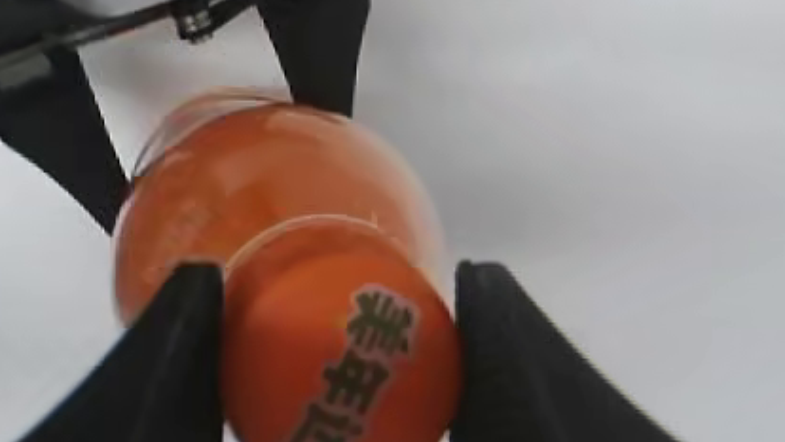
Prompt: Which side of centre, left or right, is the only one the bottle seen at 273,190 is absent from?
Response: right

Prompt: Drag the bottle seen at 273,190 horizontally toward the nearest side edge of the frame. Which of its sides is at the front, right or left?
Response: left

